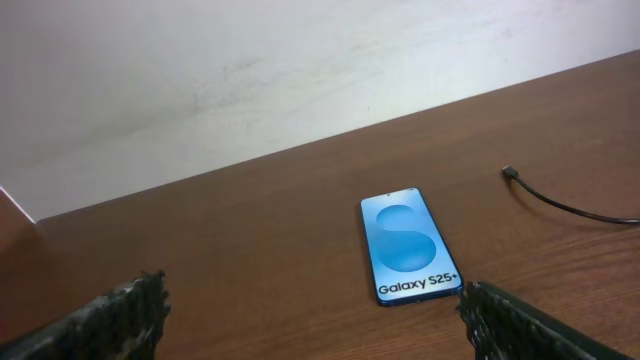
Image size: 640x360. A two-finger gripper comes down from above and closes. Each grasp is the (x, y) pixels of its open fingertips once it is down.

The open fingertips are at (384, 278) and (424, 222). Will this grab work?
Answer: No

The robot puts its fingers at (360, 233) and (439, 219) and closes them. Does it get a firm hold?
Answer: Yes

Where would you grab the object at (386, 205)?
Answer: [[361, 247], [446, 231]]

